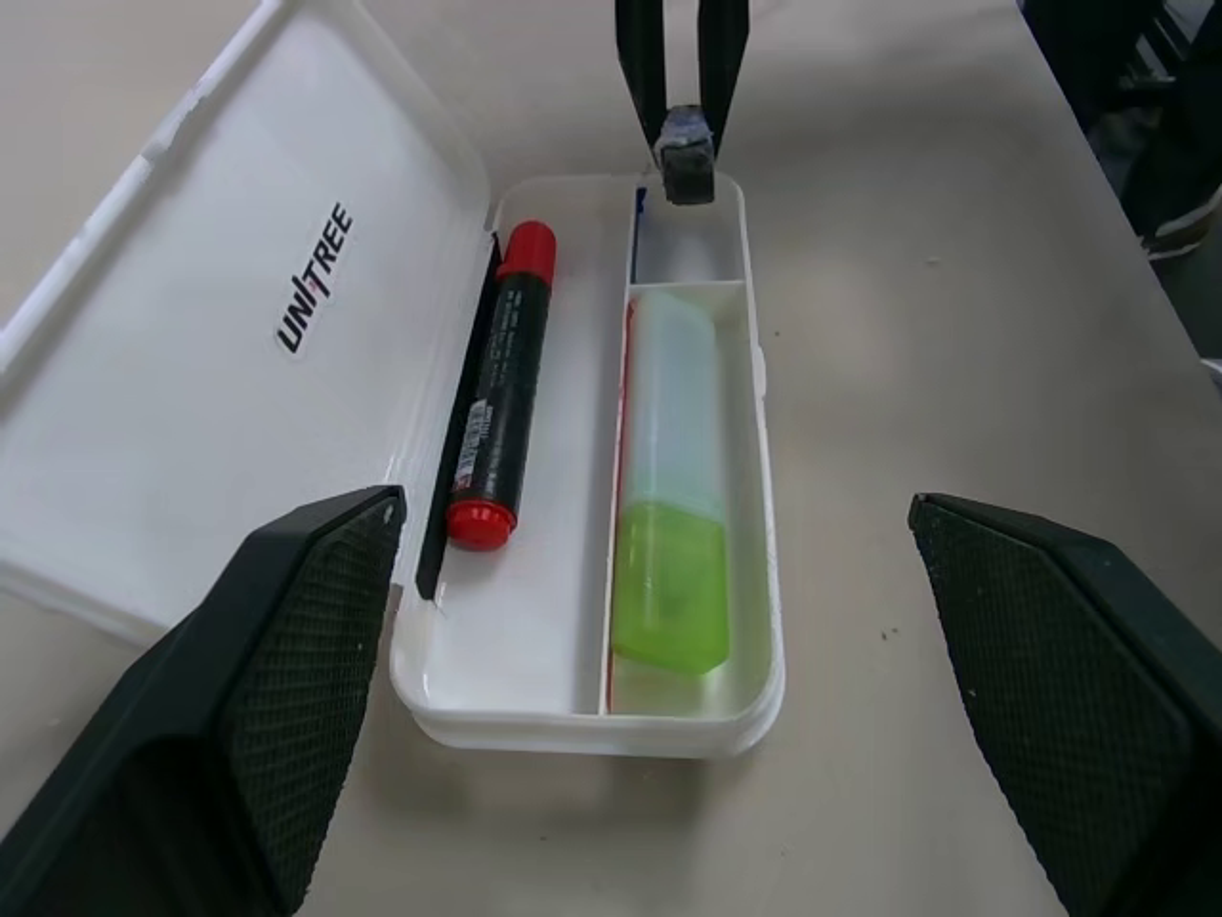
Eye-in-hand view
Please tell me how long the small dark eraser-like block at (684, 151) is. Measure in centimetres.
I'd say 2.9 centimetres.
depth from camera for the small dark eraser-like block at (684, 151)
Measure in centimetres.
I'd estimate 22.8 centimetres.
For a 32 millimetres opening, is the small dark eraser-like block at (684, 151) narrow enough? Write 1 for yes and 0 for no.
1
